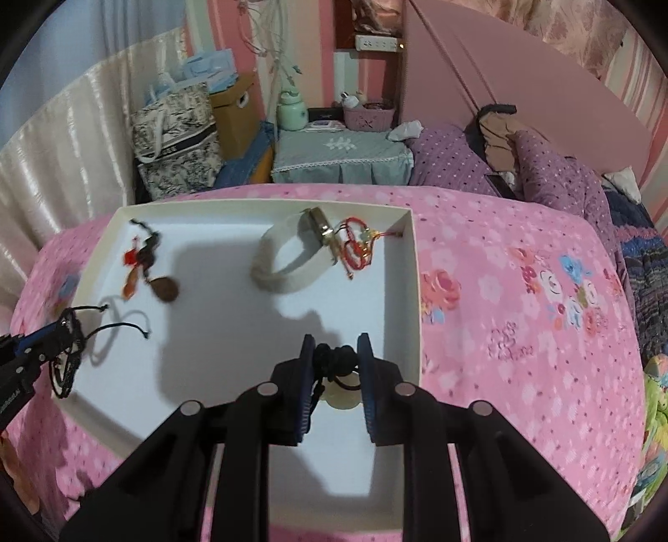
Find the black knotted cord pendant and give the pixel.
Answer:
[336,363]

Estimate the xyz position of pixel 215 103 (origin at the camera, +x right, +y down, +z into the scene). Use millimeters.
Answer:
(-360, -516, 590)

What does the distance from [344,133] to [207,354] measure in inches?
35.64

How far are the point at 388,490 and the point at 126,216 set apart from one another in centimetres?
37.9

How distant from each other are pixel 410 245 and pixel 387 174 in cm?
66.3

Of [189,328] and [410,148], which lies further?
[410,148]

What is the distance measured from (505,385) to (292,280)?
18.6 cm

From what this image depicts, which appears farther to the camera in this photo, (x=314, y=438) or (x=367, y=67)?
(x=367, y=67)

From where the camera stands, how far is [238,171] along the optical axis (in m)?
0.74

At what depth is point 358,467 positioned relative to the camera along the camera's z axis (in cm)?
13.9

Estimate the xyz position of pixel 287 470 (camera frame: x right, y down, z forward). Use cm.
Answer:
(-3.3, 13.7, 13.8)

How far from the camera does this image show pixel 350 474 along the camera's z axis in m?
0.14

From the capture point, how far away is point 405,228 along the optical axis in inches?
8.65

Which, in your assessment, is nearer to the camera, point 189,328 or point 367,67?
point 189,328

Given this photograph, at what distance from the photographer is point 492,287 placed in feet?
0.63

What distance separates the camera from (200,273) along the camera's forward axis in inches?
8.44

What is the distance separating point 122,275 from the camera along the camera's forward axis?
0.705ft

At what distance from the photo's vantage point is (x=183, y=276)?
0.21 m
